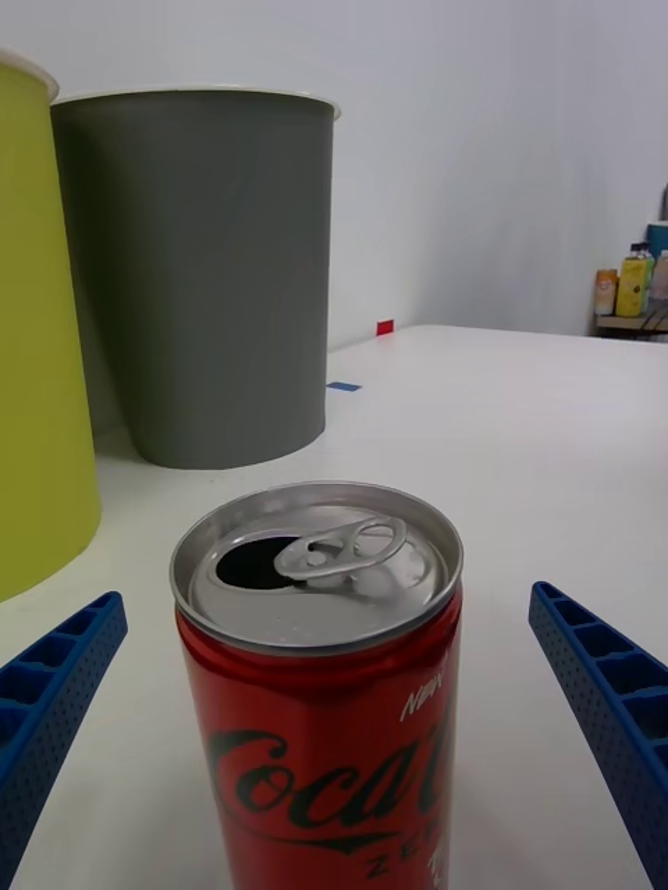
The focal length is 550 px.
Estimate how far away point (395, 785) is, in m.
0.091
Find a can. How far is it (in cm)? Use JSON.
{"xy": [323, 662], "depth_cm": 7.7}
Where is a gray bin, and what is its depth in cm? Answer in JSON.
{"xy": [202, 257], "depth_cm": 32.6}
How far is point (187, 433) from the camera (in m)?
0.379
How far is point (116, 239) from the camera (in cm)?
32.5
